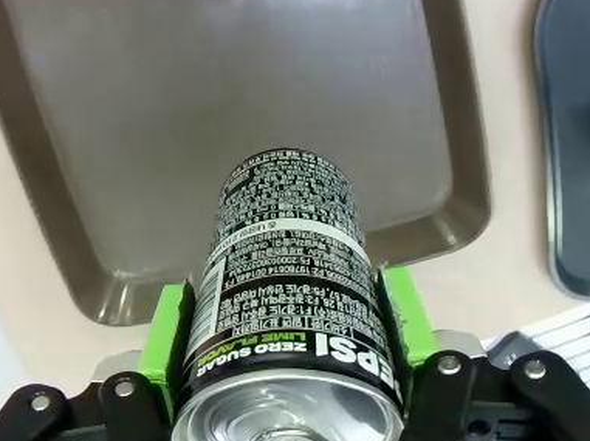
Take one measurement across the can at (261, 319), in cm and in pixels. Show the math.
True span ~ 4.2 cm
Edges: (194, 319), (381, 319)
Span in the image = 381 - 194 = 187 px
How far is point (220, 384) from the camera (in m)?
0.097
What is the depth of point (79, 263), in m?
0.372
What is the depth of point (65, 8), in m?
0.323
